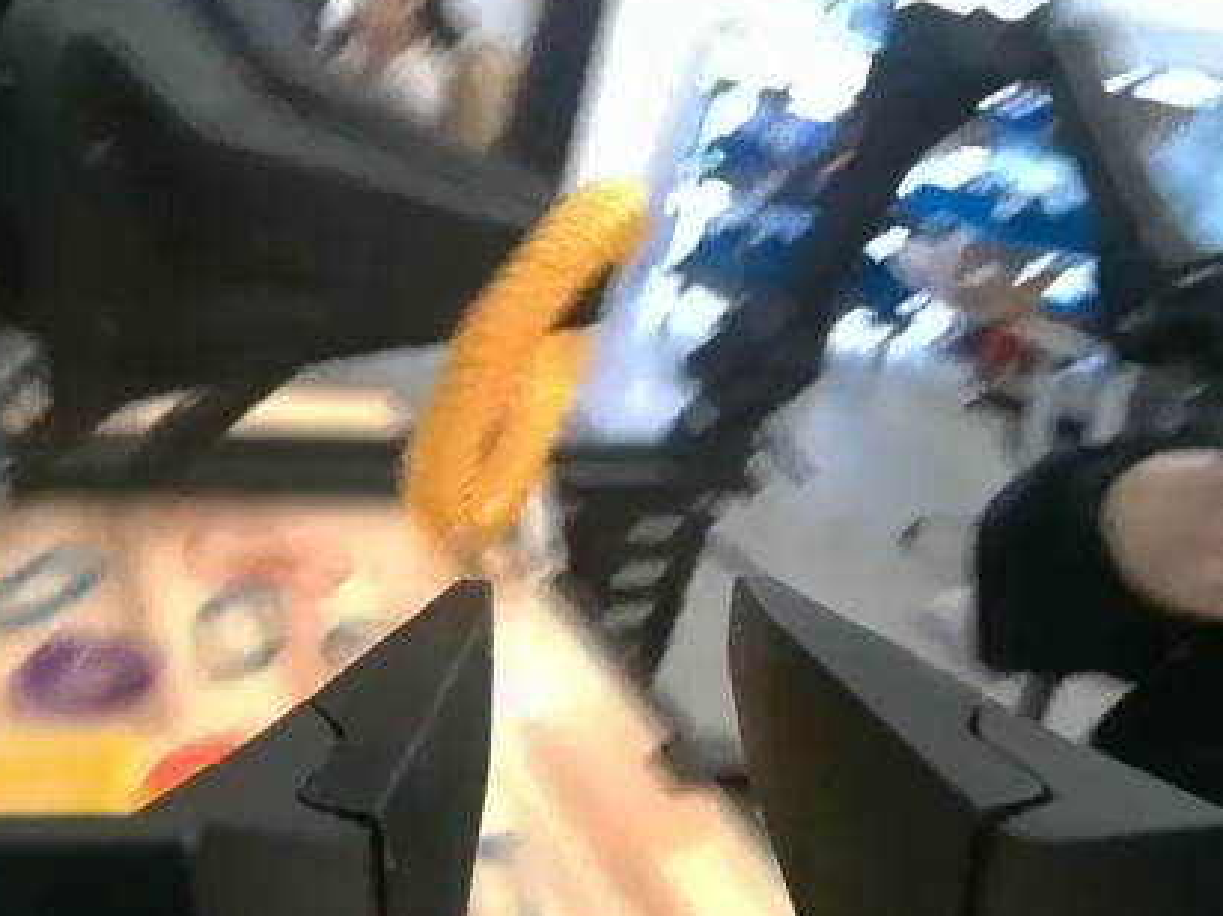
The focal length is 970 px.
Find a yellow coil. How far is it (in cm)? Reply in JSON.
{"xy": [513, 367], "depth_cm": 13.0}
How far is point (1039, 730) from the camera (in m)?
0.07
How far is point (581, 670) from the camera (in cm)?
53.8
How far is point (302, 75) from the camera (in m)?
0.14
